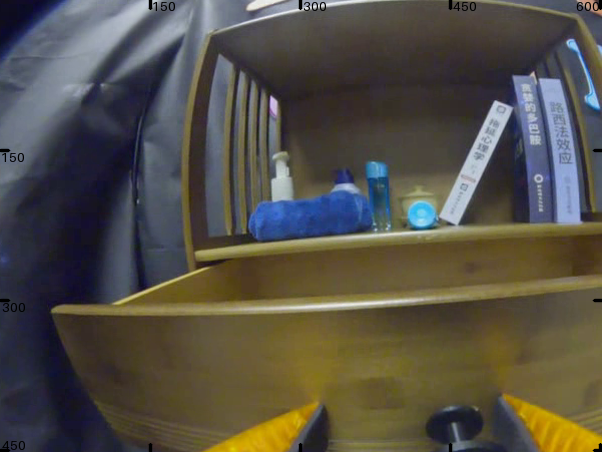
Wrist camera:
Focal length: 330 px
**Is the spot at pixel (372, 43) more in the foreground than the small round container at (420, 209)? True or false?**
False

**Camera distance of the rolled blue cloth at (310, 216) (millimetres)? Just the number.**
452

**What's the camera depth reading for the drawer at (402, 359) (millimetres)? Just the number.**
121

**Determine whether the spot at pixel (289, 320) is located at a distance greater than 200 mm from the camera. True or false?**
False

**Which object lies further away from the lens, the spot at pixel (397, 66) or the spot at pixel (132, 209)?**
spot at pixel (132, 209)

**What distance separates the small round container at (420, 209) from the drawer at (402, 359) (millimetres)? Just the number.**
259

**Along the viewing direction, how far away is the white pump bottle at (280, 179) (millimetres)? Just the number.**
635

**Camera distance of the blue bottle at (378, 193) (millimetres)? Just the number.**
588

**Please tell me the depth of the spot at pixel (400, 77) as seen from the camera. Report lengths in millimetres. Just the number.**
606

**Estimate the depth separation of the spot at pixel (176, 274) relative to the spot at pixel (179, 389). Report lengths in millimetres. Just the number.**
598

